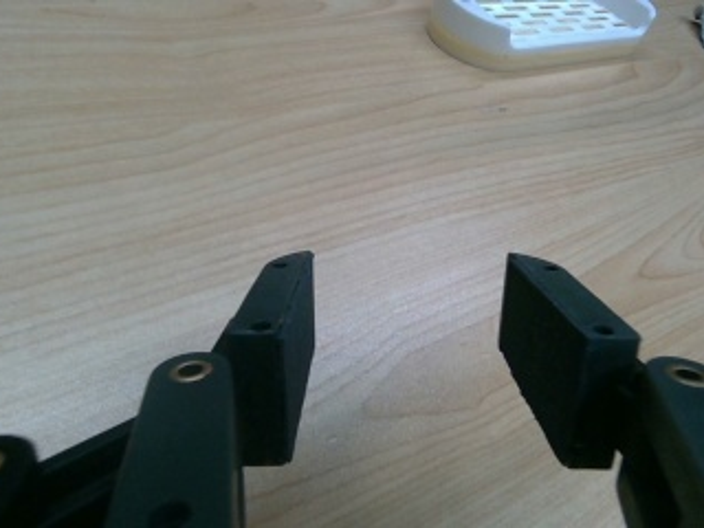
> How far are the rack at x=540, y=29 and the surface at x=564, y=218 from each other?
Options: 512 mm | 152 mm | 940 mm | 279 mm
152 mm
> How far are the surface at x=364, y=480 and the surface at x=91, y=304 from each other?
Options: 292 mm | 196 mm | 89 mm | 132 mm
89 mm
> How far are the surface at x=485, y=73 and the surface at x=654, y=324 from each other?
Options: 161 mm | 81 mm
161 mm
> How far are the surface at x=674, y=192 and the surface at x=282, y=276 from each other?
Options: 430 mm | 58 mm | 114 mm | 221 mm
221 mm
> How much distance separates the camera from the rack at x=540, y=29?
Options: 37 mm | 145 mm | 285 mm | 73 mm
285 mm
